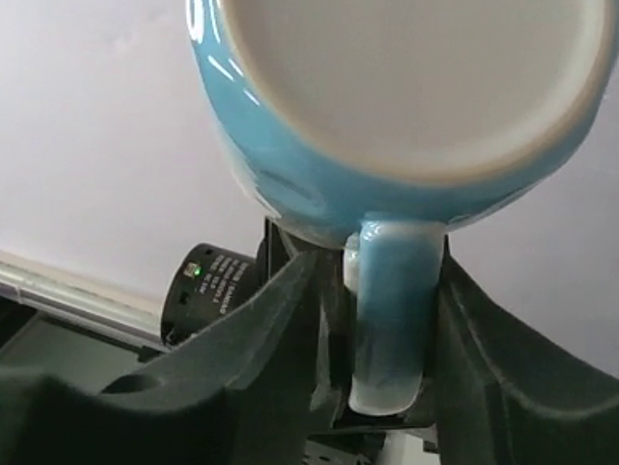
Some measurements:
From the viewpoint of this photo, the mug near (x=409, y=0) is 10.5 cm away.
The point at (x=53, y=172) appears at a camera distance of 84.9 cm.
Comparing how far the point at (x=164, y=179) and the point at (x=502, y=90) are from the camera, the farther is the point at (x=164, y=179).
Measured point to point, the point at (x=364, y=103) and the mug near (x=409, y=0) are 2.0 cm apart.
The point at (x=127, y=311) sits deeper in the scene than the point at (x=119, y=92), by 17.1 cm.
The distance between the camera and the point at (x=110, y=221) comes out to 86.4 cm.
